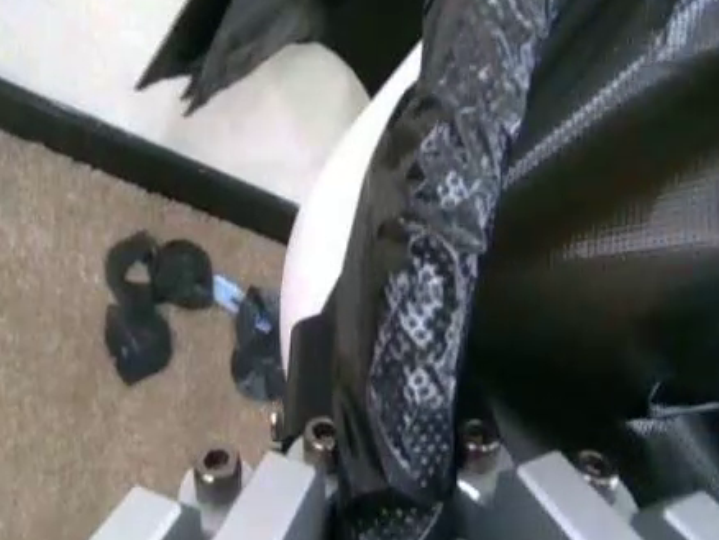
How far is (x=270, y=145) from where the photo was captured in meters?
0.52

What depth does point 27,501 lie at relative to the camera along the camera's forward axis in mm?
401

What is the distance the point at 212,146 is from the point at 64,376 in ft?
0.69

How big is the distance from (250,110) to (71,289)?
20.7cm

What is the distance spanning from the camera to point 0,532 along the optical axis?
0.38 m

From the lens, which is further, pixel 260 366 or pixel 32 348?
pixel 260 366

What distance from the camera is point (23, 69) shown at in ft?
1.45

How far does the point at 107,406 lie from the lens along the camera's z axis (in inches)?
18.15

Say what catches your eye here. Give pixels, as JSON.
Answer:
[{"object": "bin", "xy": [352, 183]}]

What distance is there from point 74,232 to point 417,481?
1.631 feet

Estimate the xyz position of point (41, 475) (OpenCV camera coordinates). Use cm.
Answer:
(-26.2, 12.7, 41.3)

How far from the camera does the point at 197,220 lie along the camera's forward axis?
570 millimetres

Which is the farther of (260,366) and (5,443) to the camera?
(260,366)

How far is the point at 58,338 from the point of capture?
1.492 ft

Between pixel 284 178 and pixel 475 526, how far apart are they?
0.49 m

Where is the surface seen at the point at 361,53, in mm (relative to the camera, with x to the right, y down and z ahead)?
(1, -128, 429)

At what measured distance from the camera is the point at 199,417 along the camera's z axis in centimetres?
50.6
